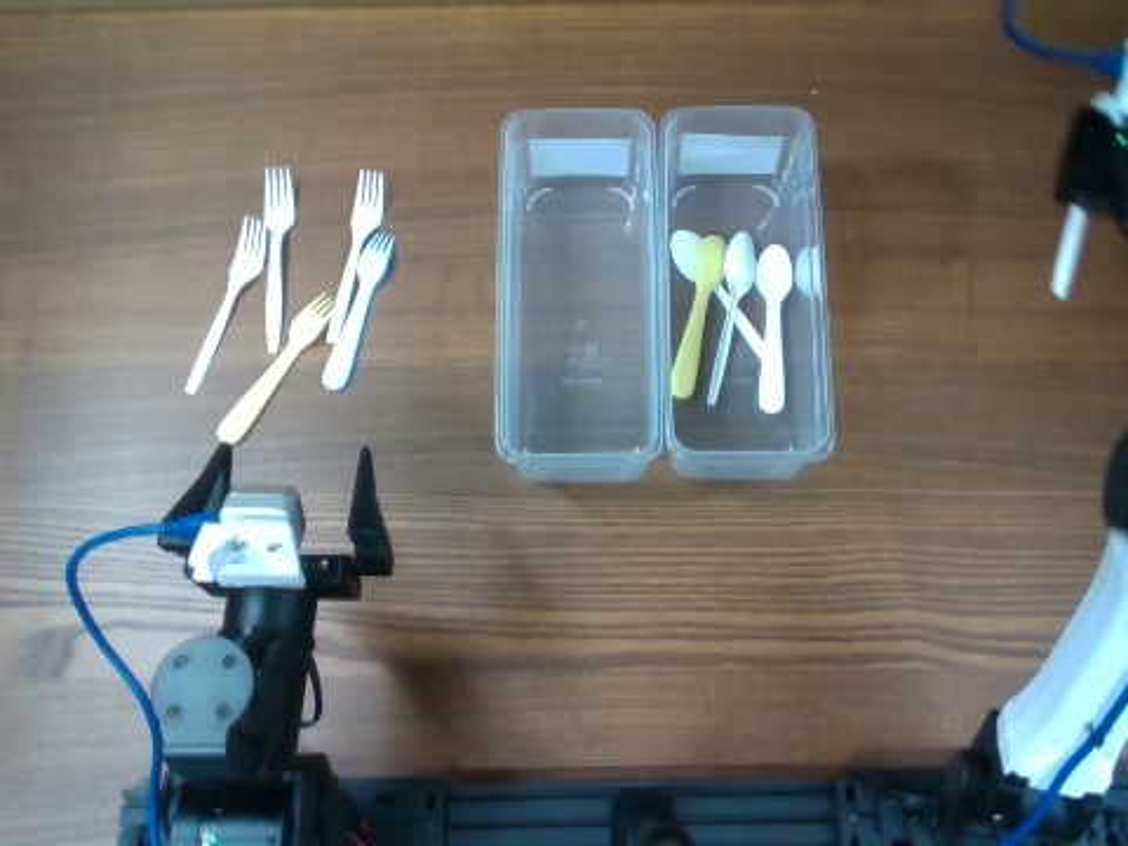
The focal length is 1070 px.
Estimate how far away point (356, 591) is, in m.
0.73
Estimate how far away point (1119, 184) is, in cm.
77.3
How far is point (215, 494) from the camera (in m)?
0.75
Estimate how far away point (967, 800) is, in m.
0.71
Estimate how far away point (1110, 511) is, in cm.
58.1
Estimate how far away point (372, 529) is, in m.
0.70
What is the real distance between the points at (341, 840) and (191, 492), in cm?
25.5
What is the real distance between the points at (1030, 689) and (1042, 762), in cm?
4.5
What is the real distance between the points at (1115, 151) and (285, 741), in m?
0.69
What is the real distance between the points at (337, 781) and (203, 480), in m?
0.22
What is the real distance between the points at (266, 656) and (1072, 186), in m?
0.65
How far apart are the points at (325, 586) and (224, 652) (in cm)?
11.3
